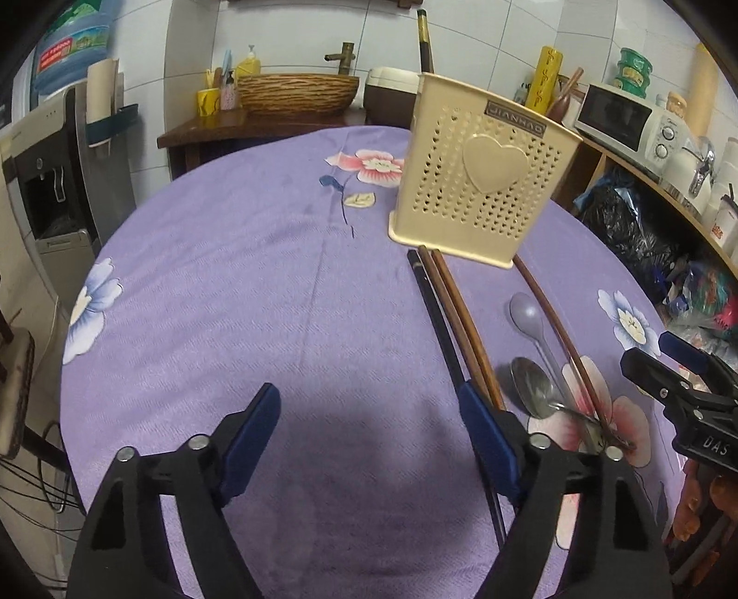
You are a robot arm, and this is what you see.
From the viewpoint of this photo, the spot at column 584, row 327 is 9 in away.
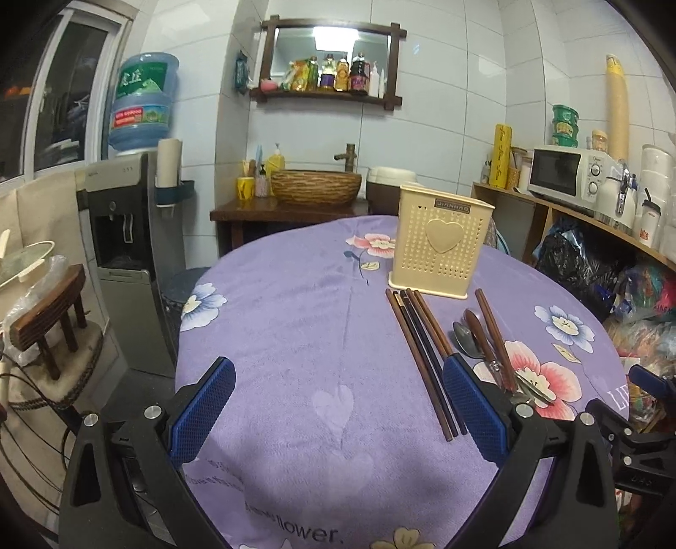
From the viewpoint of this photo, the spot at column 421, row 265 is 15 in away.
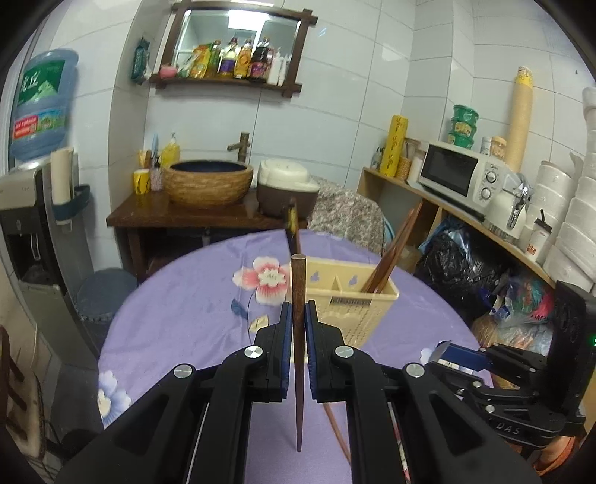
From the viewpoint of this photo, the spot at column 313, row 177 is 48 in away.
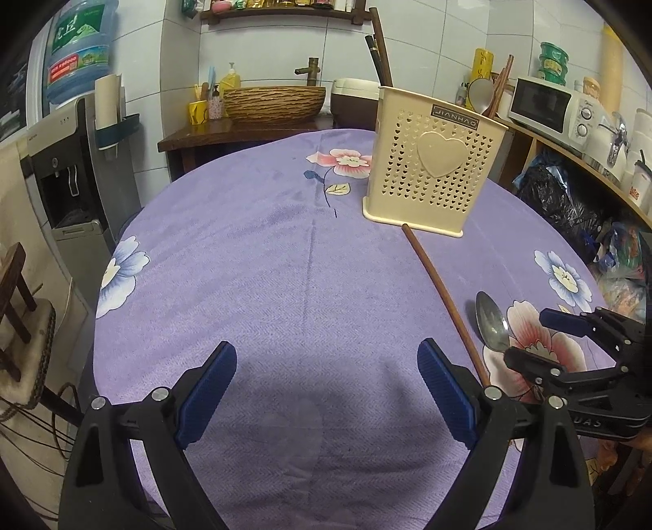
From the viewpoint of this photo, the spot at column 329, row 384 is 6 in away.
